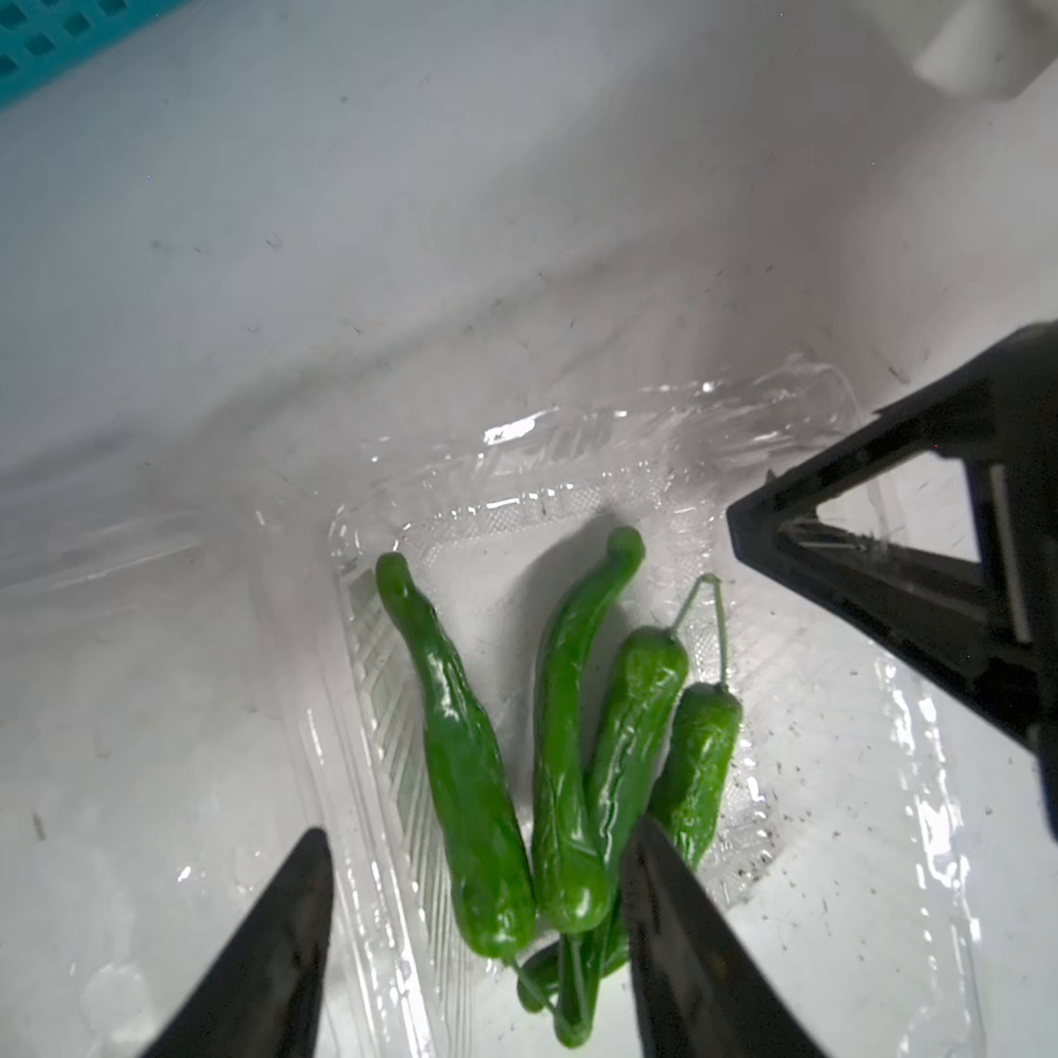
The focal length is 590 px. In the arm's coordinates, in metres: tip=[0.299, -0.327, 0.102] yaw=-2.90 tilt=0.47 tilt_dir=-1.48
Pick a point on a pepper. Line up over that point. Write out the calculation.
Pepper: pixel (464, 758)
Spot straight below the gripper: (452, 723)
Gap right in the picture: about 0.003 m
Gap up in the picture: about -0.008 m
Picture right, in the arm's axes = (cos(yaw), sin(yaw)) = (cos(-2.90), sin(-2.90)) = (-0.971, -0.239)
Picture up, in the arm's axes = (-sin(yaw), cos(yaw)) = (0.239, -0.971)
Move = gap right * picture right + gap up * picture up = 0.003 * (-0.971, -0.239) + (-0.008) * (0.239, -0.971) = (-0.005, 0.007) m
Goal = tip + move = (0.299, -0.327) + (-0.005, 0.007) = (0.294, -0.320) m
Distance to move = sqrt((-0.005)^2 + 0.007^2) = 0.009 m
Lined up before the move (within 0.02 m)? 0.009 < 0.02, so yes
